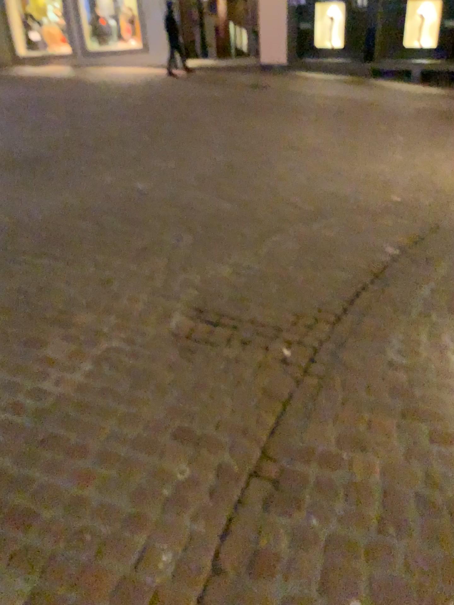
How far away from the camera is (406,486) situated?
1.54 meters

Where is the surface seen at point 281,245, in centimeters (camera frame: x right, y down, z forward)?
(39, -35, 353)

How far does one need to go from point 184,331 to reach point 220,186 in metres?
2.62

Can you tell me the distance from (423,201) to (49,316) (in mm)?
3609

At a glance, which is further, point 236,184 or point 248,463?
point 236,184

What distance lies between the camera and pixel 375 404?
1.93 m

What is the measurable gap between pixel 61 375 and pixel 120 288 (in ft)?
2.77

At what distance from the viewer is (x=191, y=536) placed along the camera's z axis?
141 cm

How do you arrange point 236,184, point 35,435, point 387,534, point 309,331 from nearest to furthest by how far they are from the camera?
point 387,534 < point 35,435 < point 309,331 < point 236,184

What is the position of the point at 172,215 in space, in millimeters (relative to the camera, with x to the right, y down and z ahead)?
(-425, -644, 4031)

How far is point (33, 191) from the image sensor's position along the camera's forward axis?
4.50 metres

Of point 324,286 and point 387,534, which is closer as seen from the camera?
point 387,534

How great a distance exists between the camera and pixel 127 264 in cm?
313

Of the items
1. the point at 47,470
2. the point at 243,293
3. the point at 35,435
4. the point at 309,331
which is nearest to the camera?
the point at 47,470

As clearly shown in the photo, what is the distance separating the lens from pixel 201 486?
157 centimetres

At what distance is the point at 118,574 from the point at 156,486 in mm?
296

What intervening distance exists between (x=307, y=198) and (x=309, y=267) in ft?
5.01

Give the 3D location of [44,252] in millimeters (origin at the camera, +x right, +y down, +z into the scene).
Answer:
(-1171, -279, 3275)

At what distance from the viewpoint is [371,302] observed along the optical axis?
9.11 ft

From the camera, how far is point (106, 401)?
1927 mm

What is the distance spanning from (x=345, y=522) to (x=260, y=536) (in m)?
0.25

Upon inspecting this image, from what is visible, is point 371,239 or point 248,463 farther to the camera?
point 371,239

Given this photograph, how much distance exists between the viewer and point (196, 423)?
1835mm
